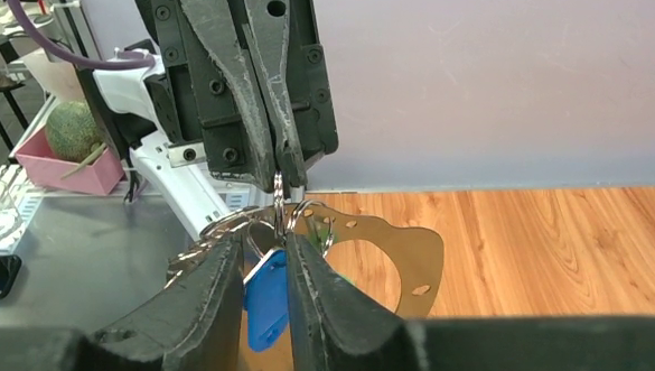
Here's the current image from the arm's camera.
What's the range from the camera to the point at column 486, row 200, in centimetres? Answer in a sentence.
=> The distance from the camera to the point at column 486, row 200 is 78.9 cm.
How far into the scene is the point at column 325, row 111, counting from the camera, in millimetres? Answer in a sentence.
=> From where the picture was taken, the point at column 325, row 111 is about 216 mm away.
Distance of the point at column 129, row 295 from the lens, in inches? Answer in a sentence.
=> Measured from the camera, the point at column 129, row 295 is 26.0 in away.
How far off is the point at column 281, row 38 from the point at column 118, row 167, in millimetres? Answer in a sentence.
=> Measured point to point, the point at column 118, row 167 and the point at column 281, row 38 are 721 mm apart.
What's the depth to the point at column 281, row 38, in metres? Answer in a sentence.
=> The depth of the point at column 281, row 38 is 0.176 m.
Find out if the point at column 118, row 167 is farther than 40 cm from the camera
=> yes
